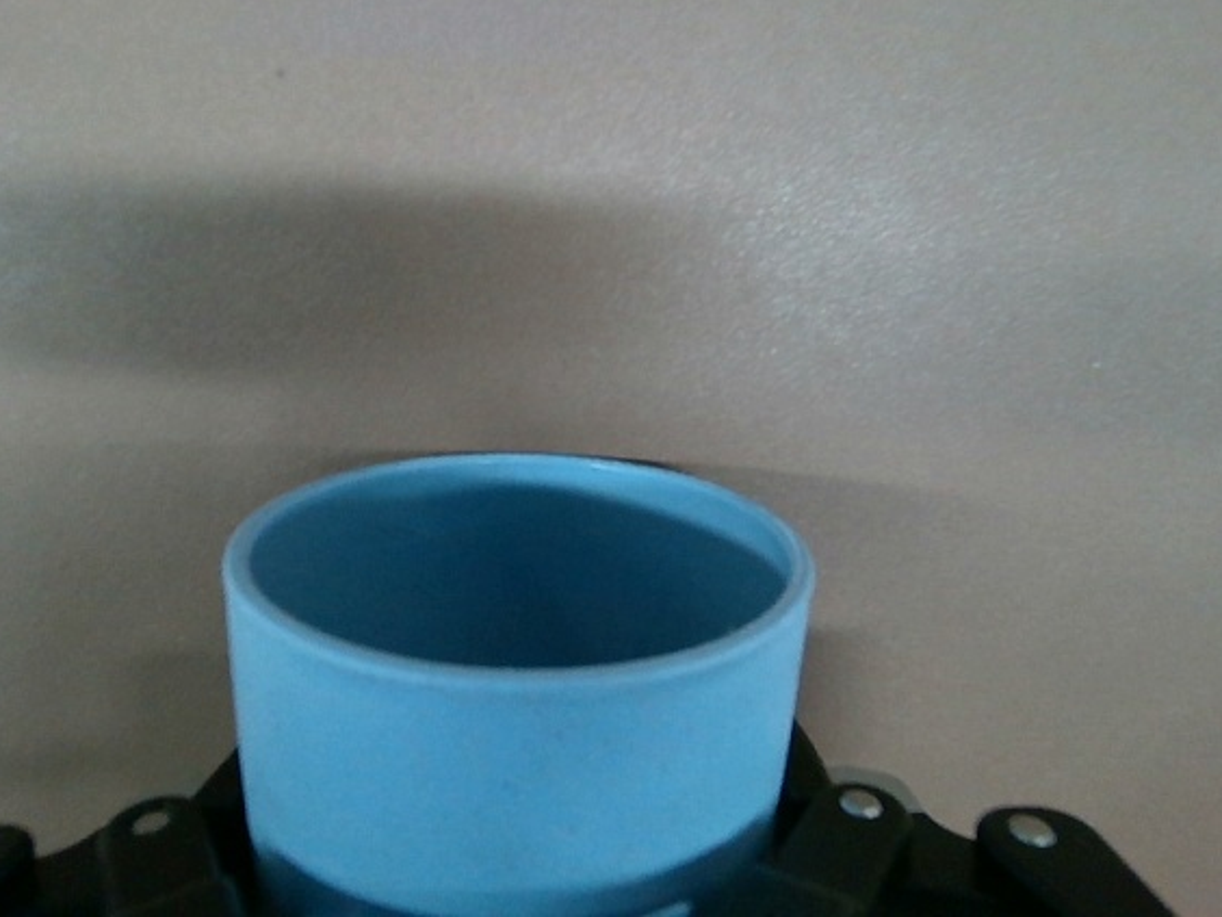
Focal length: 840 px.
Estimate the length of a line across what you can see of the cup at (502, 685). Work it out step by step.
Real size ≈ 6.7 cm
Edge pixels: (235, 685), (796, 685)
Size in pixels = 796 − 235 = 561 px
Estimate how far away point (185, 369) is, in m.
0.153
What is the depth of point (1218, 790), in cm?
17.3
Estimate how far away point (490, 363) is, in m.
0.155
